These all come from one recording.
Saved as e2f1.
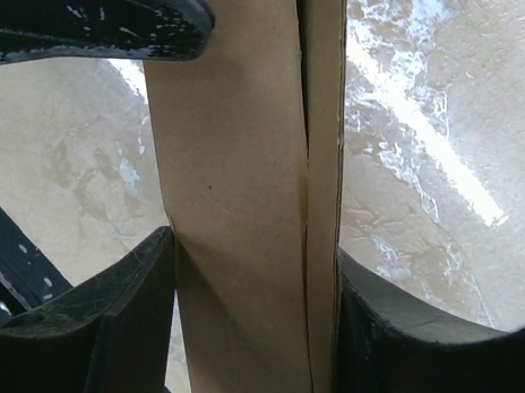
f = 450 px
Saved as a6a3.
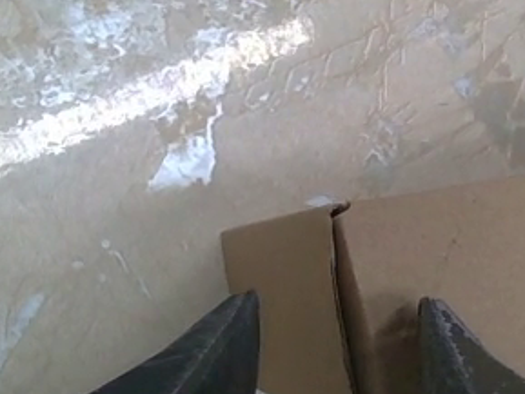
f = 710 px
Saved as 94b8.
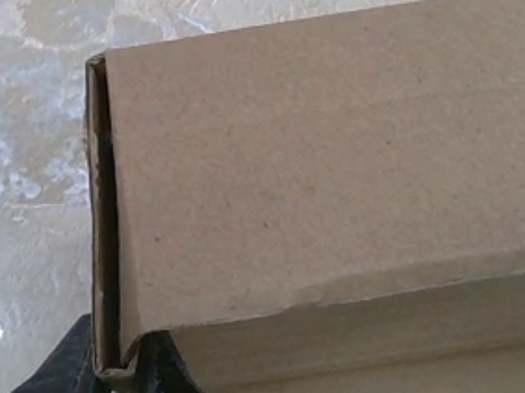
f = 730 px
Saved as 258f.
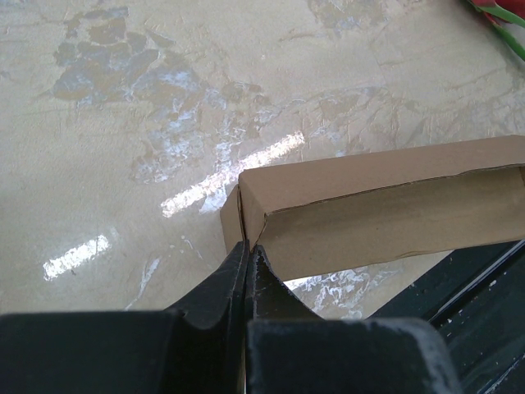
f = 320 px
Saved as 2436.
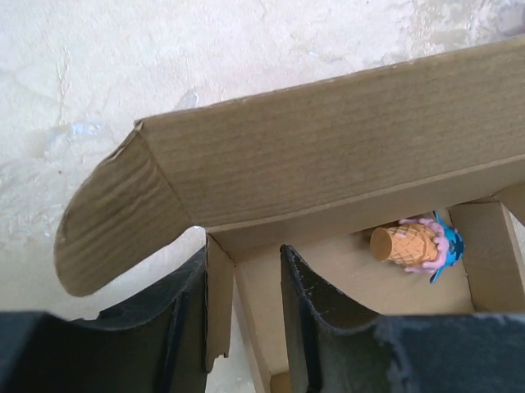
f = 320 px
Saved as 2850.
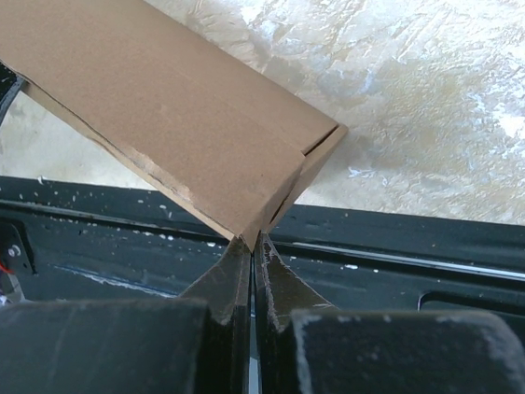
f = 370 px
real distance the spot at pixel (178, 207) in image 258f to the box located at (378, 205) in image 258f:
139 millimetres
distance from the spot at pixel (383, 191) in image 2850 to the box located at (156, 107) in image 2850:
146 millimetres
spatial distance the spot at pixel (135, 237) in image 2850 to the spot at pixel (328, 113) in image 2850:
212 millimetres
